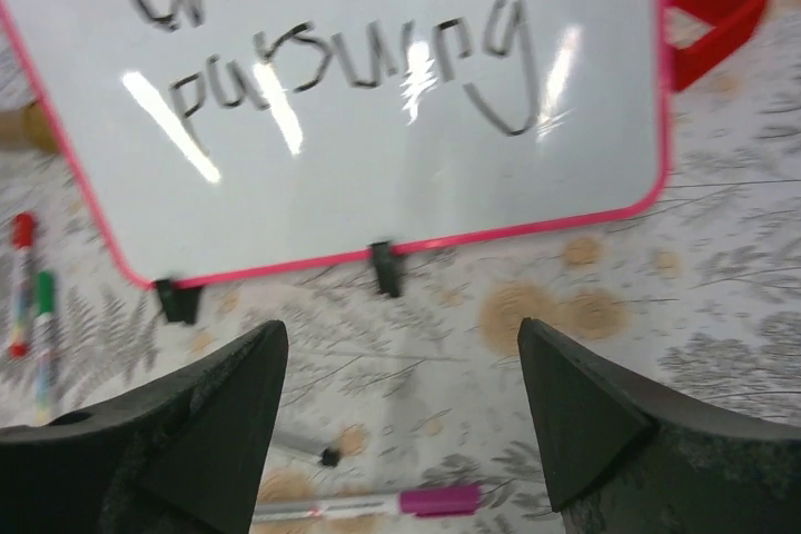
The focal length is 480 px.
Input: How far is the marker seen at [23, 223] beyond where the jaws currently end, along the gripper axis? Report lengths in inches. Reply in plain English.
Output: In the pointing direction, the distance still to close between the jaws and the marker seen at [23, 223] is 8.7 inches.
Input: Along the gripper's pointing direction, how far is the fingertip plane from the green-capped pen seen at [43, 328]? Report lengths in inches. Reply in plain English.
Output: In the pointing direction, the distance still to close between the jaws and the green-capped pen seen at [43, 328] is 4.6 inches.
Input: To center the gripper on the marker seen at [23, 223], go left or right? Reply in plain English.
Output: Measured against the claw, the marker seen at [23, 223] lies left.
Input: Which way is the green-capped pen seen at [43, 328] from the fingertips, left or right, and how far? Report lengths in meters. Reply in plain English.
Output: Compared with the fingertips, the green-capped pen seen at [43, 328] sits off to the side by 0.273 meters left.
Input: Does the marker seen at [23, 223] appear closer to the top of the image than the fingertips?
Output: Yes.
